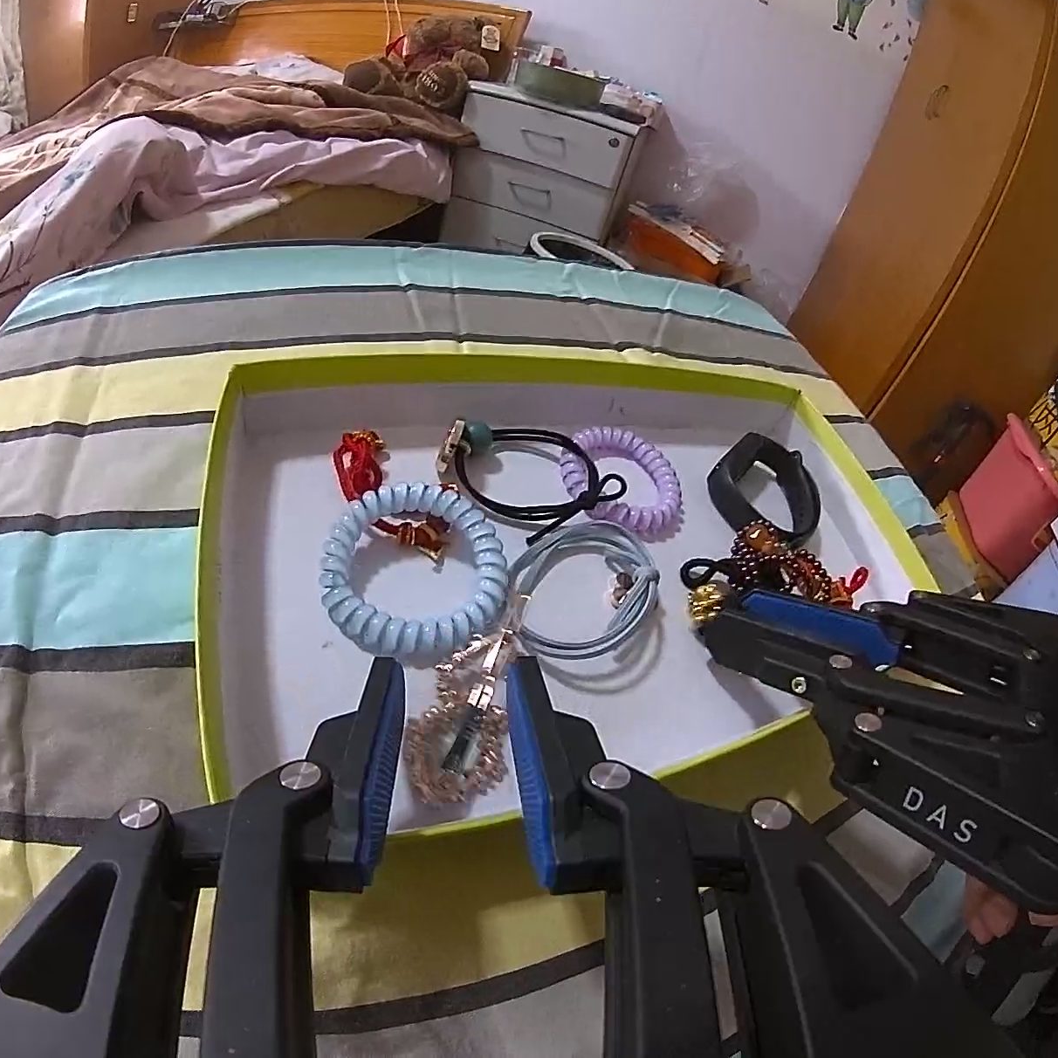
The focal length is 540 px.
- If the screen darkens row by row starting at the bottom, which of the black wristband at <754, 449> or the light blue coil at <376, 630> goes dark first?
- the light blue coil
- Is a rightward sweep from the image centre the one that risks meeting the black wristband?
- yes
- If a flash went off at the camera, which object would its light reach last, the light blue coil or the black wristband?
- the black wristband
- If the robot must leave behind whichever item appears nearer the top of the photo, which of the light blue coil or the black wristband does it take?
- the light blue coil
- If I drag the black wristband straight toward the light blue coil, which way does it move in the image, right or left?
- left
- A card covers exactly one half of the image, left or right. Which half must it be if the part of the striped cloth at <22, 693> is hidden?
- left
